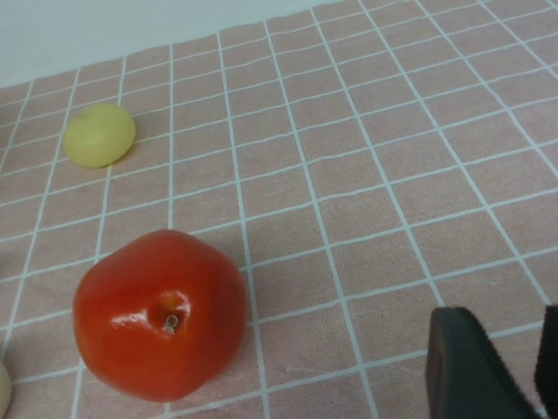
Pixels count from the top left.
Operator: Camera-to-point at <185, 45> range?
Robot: That's 0.528 meters.
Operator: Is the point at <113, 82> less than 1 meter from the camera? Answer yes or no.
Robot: yes
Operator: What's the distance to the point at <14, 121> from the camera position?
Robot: Looks like 0.488 meters.
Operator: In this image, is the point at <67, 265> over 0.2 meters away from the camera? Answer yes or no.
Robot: yes
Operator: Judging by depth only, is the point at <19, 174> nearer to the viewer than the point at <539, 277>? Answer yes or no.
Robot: no
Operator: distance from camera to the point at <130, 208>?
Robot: I'd estimate 0.370 meters.
